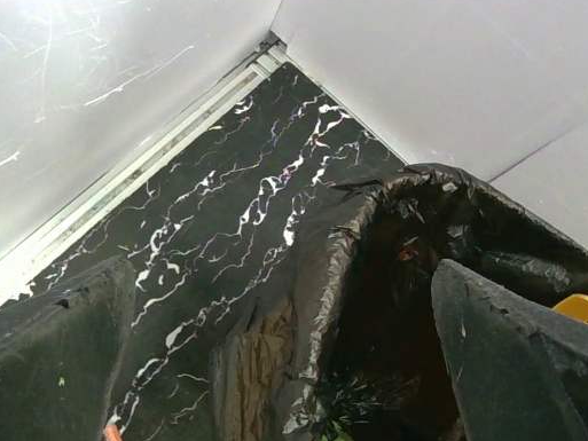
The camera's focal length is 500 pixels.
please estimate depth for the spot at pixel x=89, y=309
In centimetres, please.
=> approx. 11.6 centimetres
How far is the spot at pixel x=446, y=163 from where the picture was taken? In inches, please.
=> approx. 29.3 inches
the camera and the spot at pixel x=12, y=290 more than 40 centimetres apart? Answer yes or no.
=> yes
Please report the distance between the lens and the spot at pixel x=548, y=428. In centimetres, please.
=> approx. 8.5 centimetres
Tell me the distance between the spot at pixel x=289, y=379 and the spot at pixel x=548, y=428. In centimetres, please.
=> approx. 19.0 centimetres
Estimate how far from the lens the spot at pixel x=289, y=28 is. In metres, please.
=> approx. 0.741 metres
